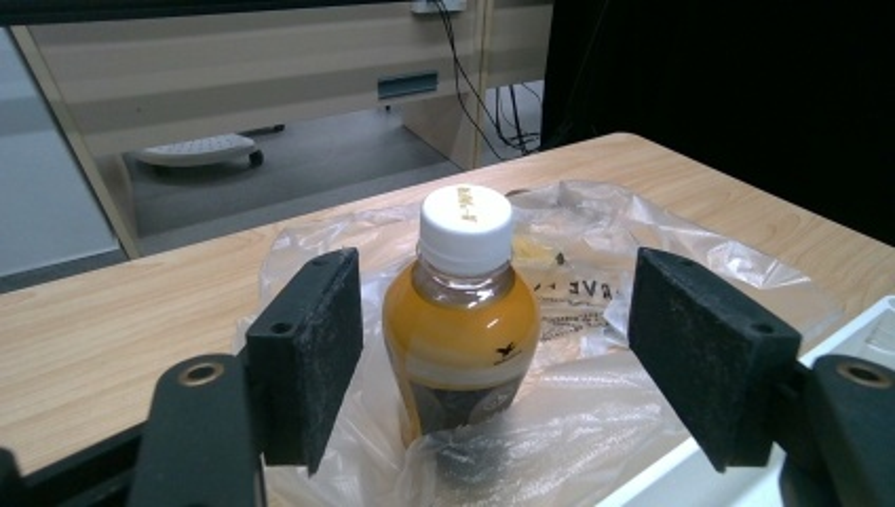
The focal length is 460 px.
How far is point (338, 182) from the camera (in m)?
1.71
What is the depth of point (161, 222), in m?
1.47
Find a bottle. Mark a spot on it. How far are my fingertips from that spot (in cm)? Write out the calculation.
Where the fingertips would meet: pixel (487, 284), depth ≈ 11.4 cm
Bottle: pixel (461, 313), depth ≈ 14.9 cm
Ahead = object depth - fingertip depth = 14.9 - 11.4 = 3.5 cm
Right of the fingertips ≈ -0.5 cm
Down from the fingertips ≈ 1.2 cm
Straight-line distance = √(ahead² + right² + down²) = √(3.5² + (-0.5)² + 1.2²) = 3.7 cm
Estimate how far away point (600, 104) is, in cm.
146.9
